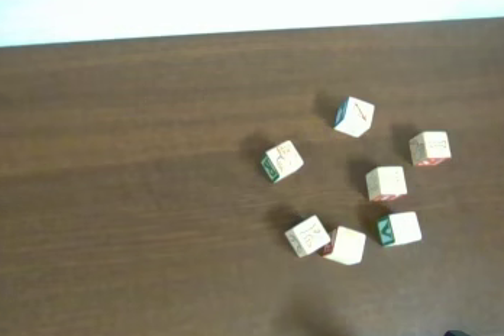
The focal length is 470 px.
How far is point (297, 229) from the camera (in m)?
0.477
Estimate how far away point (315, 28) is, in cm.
58.1
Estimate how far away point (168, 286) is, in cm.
47.5
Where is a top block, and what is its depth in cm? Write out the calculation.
Pixel: (357, 112)
Edges: (337, 111), (371, 123)
Size in pixels = √((371 − 337)² + (123 − 111)²) = 36 px
Physical size ≈ 3.9 cm
Depth = focal length × physical size ÷ size in pixels = 470 × 3.9 ÷ 36 = 50.9 cm
